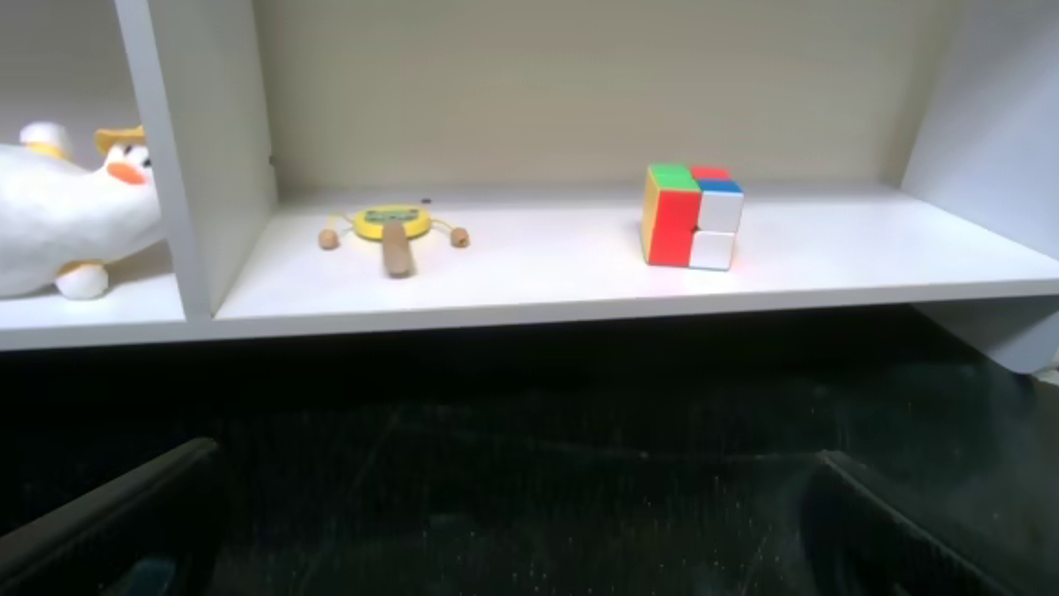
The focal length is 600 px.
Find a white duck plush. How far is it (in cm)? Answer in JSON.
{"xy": [24, 220], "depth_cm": 28.8}
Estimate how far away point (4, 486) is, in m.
0.31
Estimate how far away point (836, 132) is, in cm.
52.5
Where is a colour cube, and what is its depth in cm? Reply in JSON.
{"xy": [691, 217], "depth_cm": 35.5}
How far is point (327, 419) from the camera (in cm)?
36.9
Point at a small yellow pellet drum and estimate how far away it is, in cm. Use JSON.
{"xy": [391, 235], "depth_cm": 37.3}
